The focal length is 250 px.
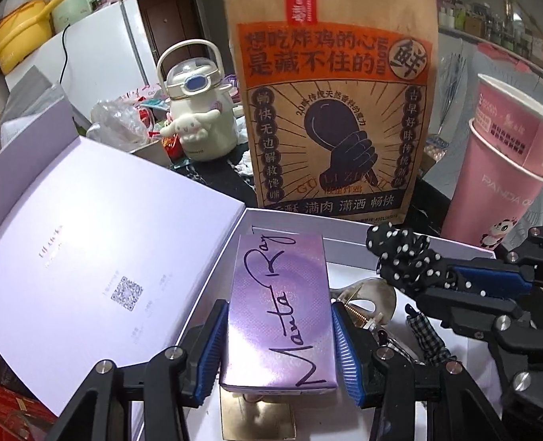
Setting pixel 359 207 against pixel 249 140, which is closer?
pixel 249 140

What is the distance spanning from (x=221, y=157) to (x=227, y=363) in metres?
0.33

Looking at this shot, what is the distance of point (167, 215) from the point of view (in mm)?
179

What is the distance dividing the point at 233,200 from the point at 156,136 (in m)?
0.28

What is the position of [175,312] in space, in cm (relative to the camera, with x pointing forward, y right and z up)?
(14.1, -6.3, -5.8)

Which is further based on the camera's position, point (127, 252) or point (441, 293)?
point (127, 252)

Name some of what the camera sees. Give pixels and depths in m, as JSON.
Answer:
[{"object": "purple carton", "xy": [280, 312], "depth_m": 0.106}, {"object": "open white box", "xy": [357, 244], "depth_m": 0.191}]

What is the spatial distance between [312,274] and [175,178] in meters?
0.15

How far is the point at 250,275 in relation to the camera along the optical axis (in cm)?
11.9

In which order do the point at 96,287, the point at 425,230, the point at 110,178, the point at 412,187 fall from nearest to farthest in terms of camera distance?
the point at 96,287 < the point at 110,178 < the point at 412,187 < the point at 425,230

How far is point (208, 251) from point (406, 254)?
0.13 metres

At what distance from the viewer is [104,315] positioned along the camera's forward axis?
0.12 m

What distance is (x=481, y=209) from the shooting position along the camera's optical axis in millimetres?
141

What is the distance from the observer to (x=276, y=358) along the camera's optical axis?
92 millimetres

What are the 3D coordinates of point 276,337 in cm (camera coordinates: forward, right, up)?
(9.9, 0.2, -5.1)

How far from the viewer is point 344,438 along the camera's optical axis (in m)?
0.12

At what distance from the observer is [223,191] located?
1.056ft

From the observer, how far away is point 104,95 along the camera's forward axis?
1.903 ft
